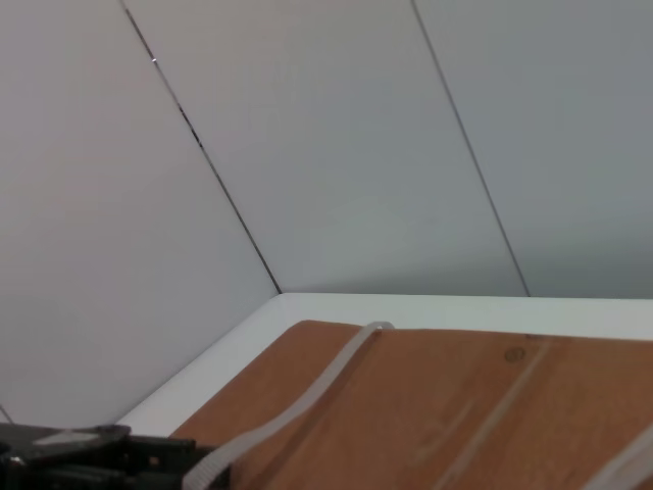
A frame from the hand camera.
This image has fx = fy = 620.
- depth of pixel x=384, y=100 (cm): 74.9
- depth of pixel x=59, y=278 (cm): 85.5
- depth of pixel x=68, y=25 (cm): 86.5
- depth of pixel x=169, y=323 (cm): 95.4
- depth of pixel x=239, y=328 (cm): 101.6
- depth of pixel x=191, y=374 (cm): 93.5
